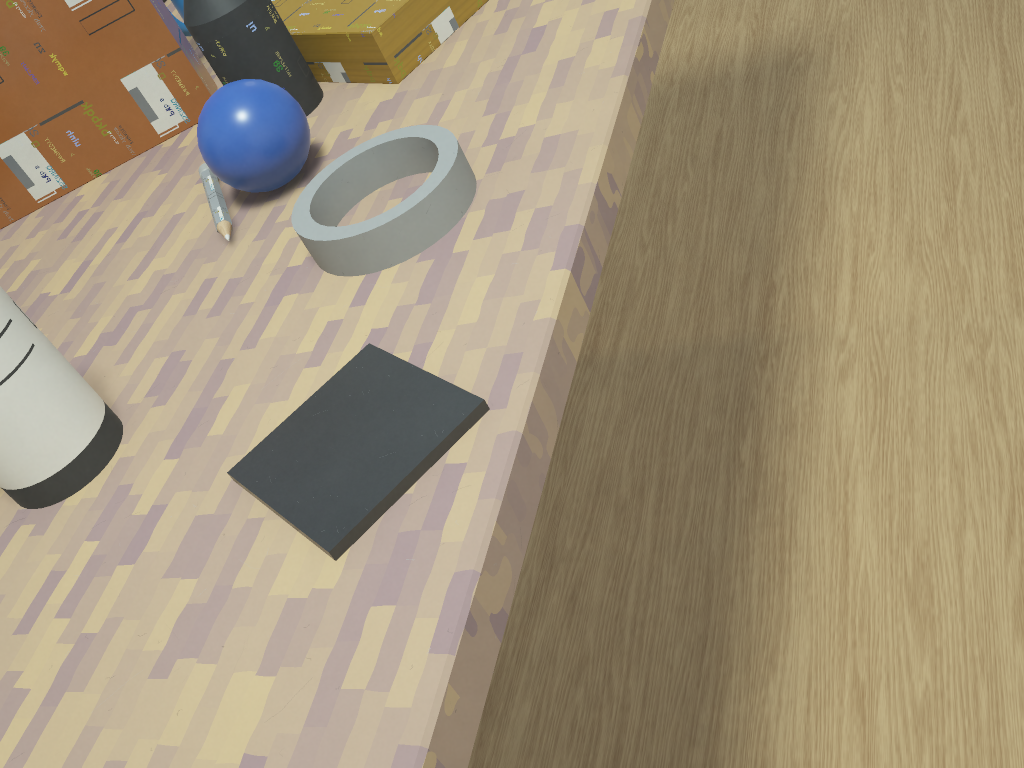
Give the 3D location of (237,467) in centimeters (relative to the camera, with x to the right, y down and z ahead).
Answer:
(-11.9, 3.6, 47.5)

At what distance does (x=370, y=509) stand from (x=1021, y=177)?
5.400 ft

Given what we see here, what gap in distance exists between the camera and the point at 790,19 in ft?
7.937

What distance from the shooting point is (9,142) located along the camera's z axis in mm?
783

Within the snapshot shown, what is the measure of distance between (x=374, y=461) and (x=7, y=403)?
0.581 feet

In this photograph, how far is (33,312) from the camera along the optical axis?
688 millimetres

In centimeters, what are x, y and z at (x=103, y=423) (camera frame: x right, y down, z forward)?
(-19.8, 1.9, 53.0)

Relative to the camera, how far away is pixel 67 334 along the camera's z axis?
2.122 feet

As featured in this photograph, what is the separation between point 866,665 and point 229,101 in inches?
39.16

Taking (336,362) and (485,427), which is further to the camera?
(336,362)

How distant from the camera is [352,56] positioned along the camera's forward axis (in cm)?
72.4

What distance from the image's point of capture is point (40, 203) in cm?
81.3

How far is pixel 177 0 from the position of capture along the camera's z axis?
0.900 m

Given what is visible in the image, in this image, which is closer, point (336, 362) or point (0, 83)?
point (336, 362)

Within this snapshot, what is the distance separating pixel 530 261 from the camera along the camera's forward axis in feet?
1.671

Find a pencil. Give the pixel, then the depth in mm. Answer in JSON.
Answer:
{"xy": [216, 202], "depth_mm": 673}

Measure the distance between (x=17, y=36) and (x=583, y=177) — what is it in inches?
17.48

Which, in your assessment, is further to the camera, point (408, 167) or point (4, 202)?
point (4, 202)
